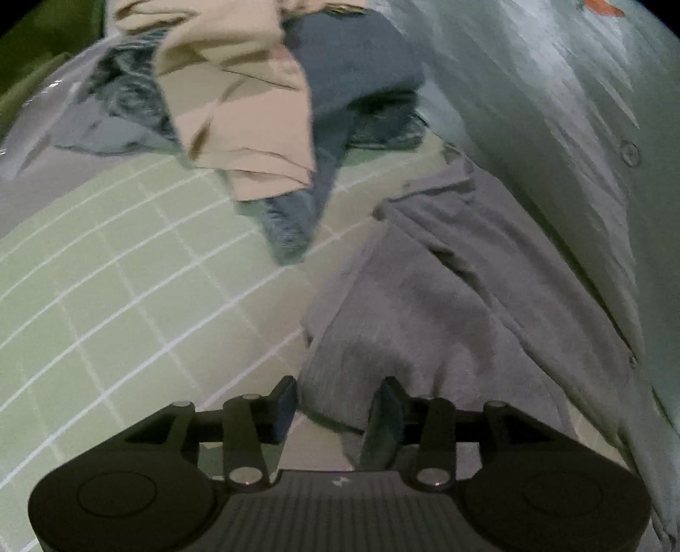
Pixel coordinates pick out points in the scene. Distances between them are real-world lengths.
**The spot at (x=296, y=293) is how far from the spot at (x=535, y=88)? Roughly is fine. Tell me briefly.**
Looks like 332mm.

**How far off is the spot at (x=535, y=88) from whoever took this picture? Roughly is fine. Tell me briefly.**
That's 231mm.

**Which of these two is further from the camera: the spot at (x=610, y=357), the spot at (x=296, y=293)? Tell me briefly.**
My answer is the spot at (x=610, y=357).

